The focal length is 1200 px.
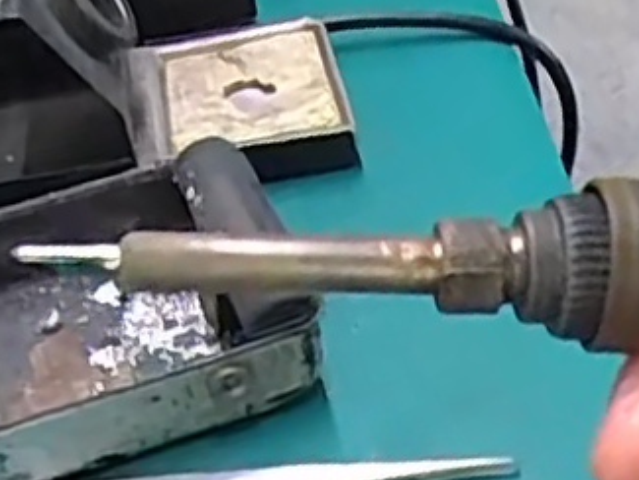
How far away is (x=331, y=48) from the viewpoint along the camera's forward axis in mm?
417

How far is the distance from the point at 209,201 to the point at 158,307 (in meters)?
0.04

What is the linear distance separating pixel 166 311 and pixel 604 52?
4.706 ft

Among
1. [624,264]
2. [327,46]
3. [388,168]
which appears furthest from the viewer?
[388,168]

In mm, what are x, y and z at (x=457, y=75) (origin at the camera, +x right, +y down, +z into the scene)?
(50, -60, 438)

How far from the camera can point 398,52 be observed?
0.43m

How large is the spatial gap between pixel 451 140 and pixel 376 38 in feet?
0.18

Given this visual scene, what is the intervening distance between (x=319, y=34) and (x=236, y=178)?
108 mm

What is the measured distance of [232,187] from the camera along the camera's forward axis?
1.051 ft

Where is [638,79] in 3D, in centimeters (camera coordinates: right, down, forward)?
(42.6, -21.5, 162.3)

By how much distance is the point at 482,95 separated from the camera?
445 mm

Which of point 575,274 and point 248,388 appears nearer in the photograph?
point 575,274

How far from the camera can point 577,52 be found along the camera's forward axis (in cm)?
165.6

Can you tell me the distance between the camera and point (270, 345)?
290mm

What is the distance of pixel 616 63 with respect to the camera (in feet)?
5.42

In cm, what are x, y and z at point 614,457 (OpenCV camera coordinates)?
(3.6, 2.7, 15.1)

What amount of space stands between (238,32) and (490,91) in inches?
3.84

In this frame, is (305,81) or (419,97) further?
(419,97)

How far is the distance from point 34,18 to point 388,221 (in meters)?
0.18

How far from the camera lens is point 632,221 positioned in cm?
15.5

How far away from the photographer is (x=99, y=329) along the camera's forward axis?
1.093 ft

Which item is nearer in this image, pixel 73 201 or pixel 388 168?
pixel 73 201

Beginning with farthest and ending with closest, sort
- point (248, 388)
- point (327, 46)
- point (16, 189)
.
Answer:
point (327, 46) > point (16, 189) > point (248, 388)
